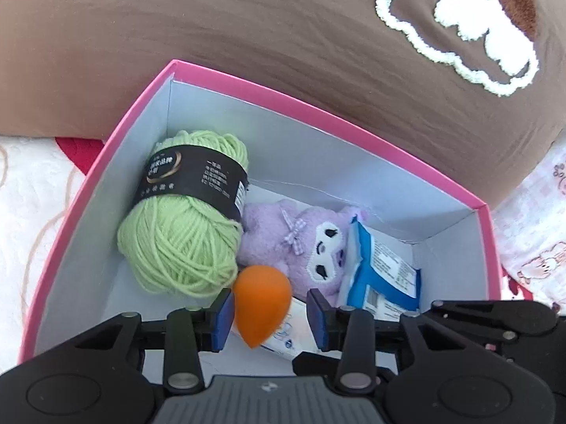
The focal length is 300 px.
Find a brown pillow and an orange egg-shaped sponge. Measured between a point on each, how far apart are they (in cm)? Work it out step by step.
Brown pillow: at (69, 55), depth ≈ 15.5 cm
Orange egg-shaped sponge: at (261, 289), depth ≈ 17.7 cm
Difference across the image ≈ 22.3 cm
Depth difference = 17.7 - 15.5 = 2.2 cm
Distance = sqrt(difference across the image^2 + depth difference^2) = sqrt(22.3^2 + 2.2^2) = 22.4 cm
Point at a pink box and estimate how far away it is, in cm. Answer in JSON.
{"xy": [307, 156], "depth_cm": 21.9}
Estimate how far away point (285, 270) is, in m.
0.215
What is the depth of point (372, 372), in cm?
6.1
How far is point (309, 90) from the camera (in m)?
0.187
